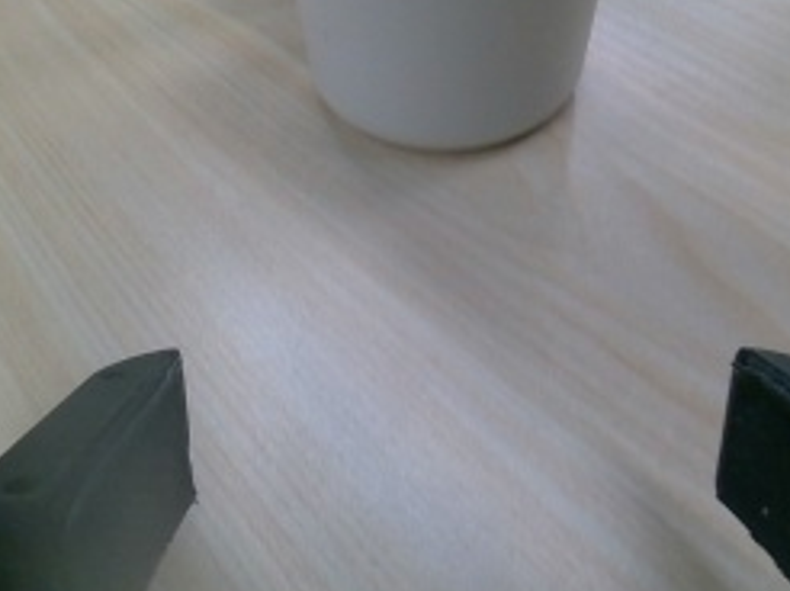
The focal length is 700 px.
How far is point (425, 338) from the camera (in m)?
0.141
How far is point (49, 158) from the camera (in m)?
0.183
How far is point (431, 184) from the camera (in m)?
0.166
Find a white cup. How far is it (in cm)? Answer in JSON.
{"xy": [444, 36], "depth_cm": 14.3}
